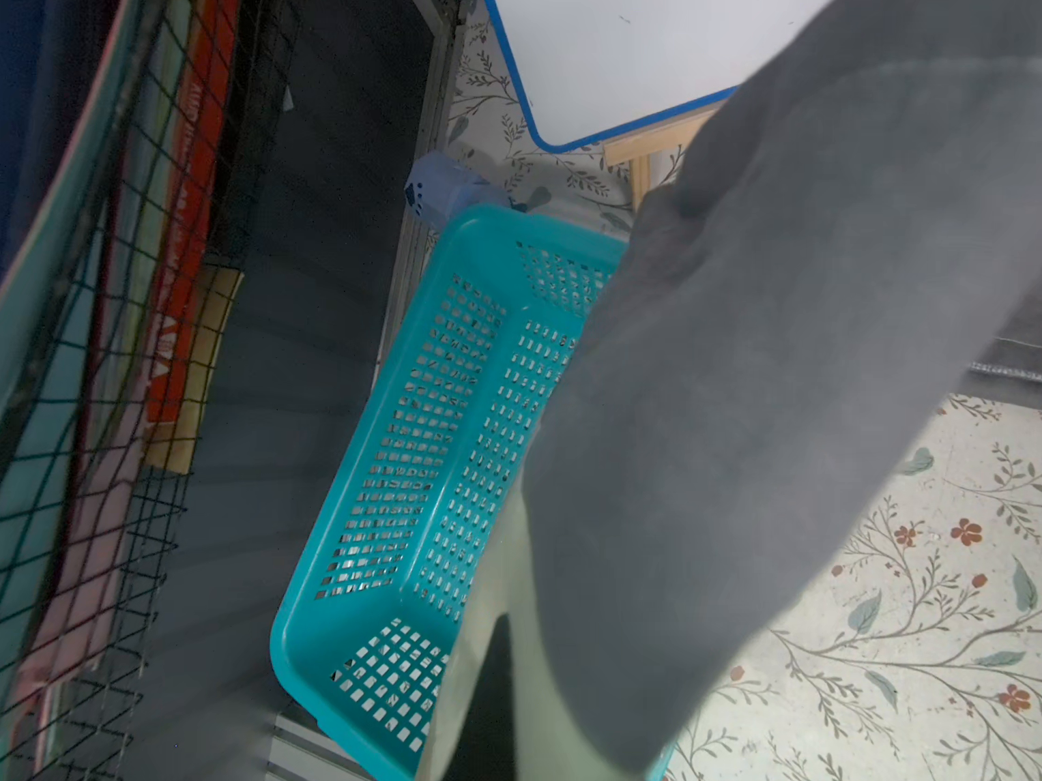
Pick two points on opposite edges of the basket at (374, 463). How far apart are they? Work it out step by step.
Real size ≈ 35.4 cm
Edges: (329, 736), (536, 216)
Size in pixels = √((536 - 329)² + (736 - 216)²) = 560 px
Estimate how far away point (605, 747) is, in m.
0.063
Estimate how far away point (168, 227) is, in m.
0.133
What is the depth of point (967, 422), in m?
0.316
